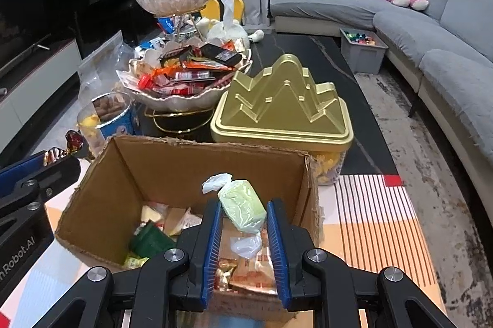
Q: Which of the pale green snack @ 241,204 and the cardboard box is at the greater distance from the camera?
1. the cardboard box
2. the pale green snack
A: 1.
